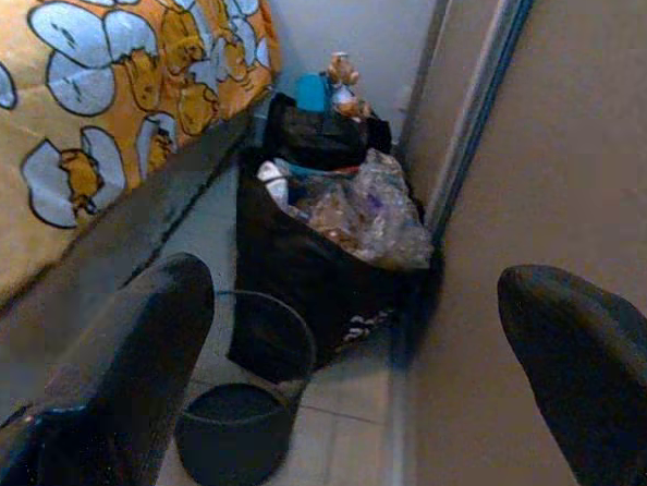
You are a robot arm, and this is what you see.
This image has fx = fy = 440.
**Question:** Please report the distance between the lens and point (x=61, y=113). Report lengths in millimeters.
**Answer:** roughly 617 millimeters

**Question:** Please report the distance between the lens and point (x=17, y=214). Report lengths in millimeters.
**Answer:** roughly 552 millimeters

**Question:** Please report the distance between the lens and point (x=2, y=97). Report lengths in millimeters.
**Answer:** roughly 532 millimeters

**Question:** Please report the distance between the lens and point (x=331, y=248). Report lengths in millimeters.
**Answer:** roughly 757 millimeters

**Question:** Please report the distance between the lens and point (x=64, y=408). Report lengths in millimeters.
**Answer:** roughly 57 millimeters

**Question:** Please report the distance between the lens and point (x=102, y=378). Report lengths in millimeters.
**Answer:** roughly 61 millimeters

